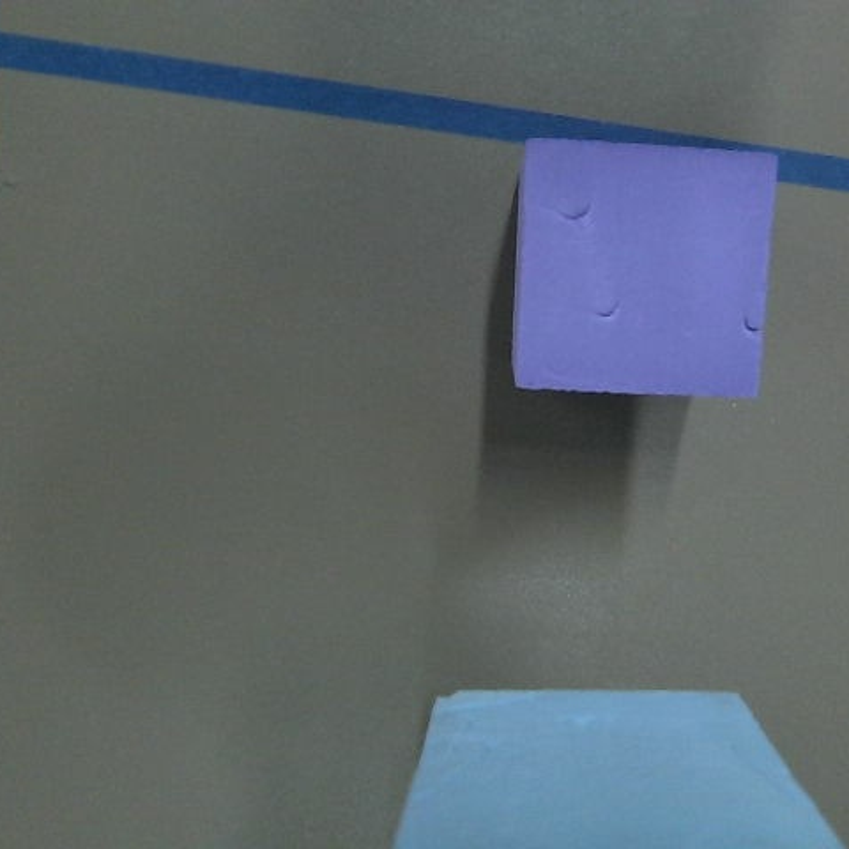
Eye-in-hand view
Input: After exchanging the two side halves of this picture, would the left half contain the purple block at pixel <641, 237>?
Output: yes
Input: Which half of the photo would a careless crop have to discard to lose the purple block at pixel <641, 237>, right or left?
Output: right
